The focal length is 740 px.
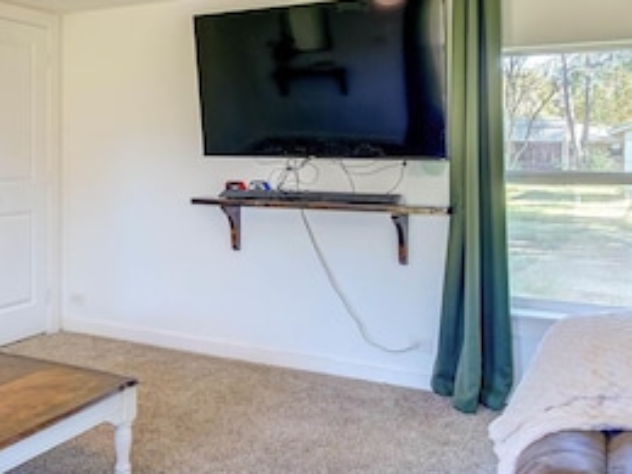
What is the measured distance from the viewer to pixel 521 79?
3.65 m

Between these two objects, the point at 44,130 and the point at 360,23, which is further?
the point at 44,130

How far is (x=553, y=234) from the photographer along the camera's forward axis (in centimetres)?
372

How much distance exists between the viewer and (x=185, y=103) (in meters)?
4.31

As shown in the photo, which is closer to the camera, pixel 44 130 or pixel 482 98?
pixel 482 98

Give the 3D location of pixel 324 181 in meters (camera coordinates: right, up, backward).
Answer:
(0.03, 0.32, -4.06)

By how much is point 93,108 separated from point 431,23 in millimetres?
2272

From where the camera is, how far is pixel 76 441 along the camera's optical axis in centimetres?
311

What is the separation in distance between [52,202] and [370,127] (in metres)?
2.25

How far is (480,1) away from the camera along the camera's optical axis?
3.47 metres

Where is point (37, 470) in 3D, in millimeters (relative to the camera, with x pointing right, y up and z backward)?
(-1062, -872, -2833)

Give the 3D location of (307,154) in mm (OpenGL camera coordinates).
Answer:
(-55, 440, -3859)

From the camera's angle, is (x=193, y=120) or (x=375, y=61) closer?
(x=375, y=61)

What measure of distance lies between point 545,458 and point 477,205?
1.65 m

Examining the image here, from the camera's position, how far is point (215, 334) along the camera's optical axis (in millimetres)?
4424

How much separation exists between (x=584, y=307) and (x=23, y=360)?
2.52 meters

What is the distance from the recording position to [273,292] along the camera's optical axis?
14.0ft

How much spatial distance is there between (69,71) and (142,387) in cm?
213

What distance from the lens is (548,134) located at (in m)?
3.66

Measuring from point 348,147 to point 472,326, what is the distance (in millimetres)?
1025

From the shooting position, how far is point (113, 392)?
2.60 metres
